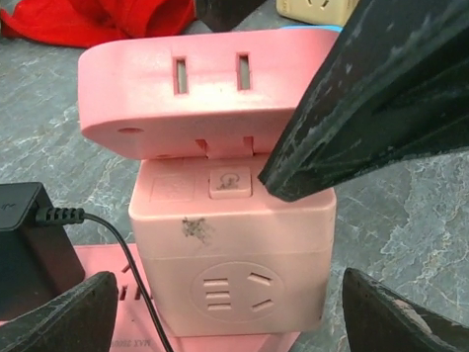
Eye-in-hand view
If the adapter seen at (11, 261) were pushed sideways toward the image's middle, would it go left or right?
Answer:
right
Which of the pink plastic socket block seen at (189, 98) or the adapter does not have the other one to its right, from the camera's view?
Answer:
the pink plastic socket block
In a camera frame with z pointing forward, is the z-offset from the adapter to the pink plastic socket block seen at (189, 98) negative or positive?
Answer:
negative
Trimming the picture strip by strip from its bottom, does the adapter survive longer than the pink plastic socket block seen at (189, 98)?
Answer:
no
